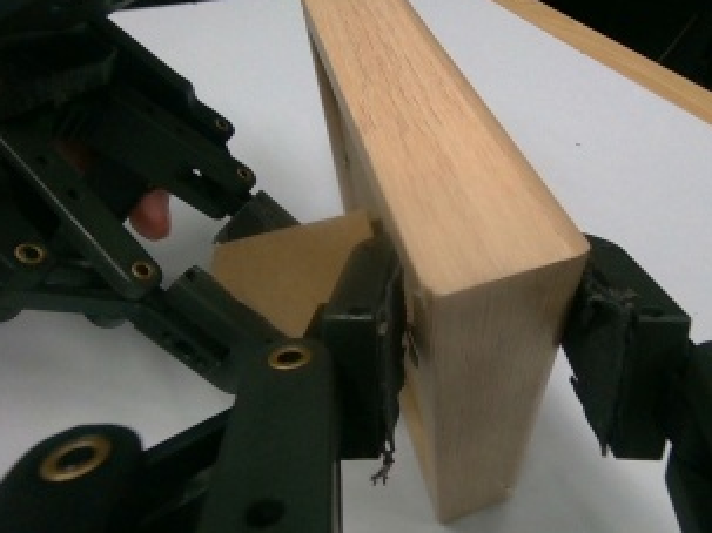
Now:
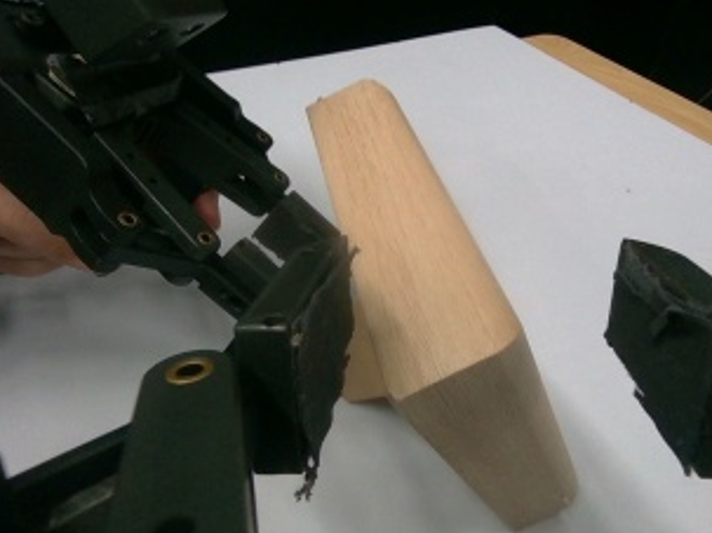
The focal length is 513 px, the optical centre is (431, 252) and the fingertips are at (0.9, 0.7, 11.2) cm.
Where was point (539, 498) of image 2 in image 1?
[483, 488]
